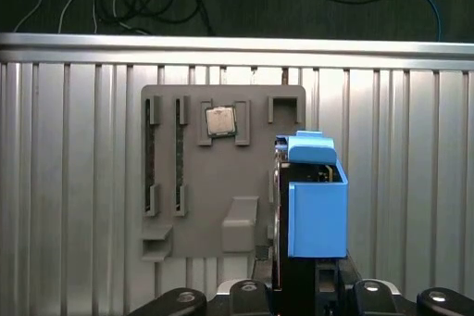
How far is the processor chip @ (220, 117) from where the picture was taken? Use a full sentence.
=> The estimated depth of the processor chip @ (220, 117) from the camera is 45.2 cm.
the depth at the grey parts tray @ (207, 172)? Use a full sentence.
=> Along the camera's viewing axis, the grey parts tray @ (207, 172) is 46.2 cm out.
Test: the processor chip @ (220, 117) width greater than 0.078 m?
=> no
